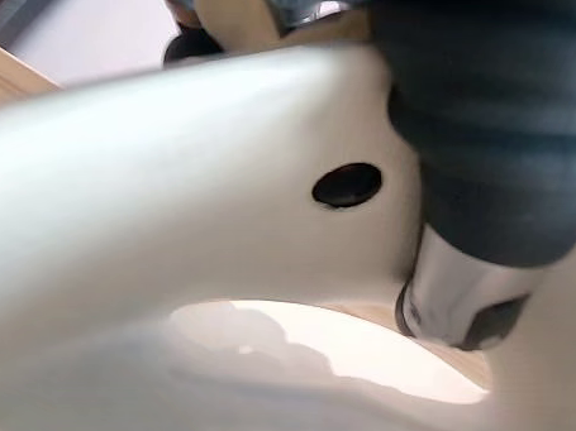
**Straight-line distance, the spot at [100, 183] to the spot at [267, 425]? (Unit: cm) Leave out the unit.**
8.7

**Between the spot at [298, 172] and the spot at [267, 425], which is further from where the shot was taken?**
spot at [267, 425]

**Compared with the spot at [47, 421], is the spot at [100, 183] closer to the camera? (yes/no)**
yes

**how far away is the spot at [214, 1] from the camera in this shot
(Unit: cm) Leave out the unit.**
8.1

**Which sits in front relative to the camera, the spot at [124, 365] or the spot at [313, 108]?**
spot at [313, 108]

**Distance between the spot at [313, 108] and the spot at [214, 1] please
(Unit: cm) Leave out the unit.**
3.7

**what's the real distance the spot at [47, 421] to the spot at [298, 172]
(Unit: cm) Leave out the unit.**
8.4

